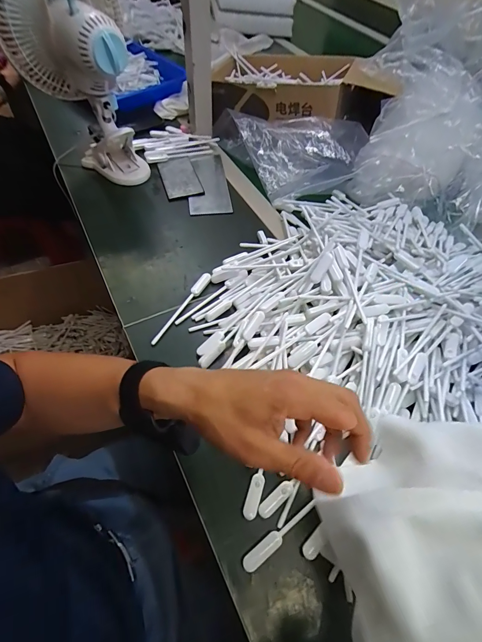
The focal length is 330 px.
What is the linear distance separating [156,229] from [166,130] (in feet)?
0.98

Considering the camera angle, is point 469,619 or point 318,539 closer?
point 469,619

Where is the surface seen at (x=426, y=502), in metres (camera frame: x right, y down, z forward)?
(0.145, 0.142, 0.261)

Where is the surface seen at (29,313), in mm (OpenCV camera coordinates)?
(-658, -24, 1037)

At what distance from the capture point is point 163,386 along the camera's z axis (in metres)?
0.28

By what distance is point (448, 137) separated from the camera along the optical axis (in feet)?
1.93

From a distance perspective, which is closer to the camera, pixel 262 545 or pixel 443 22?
pixel 262 545

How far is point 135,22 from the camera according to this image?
3.429ft

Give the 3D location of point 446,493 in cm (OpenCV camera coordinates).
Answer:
(16.0, 13.4, 25.9)

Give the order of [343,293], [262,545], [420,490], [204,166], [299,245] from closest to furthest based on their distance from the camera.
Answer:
1. [420,490]
2. [262,545]
3. [343,293]
4. [299,245]
5. [204,166]

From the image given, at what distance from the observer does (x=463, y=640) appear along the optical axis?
0.19 m

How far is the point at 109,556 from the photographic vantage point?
413 millimetres

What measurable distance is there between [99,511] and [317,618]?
323 millimetres

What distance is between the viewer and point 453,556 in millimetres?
219

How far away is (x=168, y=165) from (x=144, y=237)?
212mm

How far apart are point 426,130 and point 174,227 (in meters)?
0.48

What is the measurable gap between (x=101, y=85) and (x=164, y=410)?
1.802 feet

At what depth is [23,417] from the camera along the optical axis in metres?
0.34

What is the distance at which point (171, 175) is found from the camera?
2.195 feet

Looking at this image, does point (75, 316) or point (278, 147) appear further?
point (75, 316)

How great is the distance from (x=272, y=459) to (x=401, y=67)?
0.77m

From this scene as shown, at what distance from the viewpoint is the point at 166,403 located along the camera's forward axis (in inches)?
10.65

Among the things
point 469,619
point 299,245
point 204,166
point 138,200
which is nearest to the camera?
point 469,619
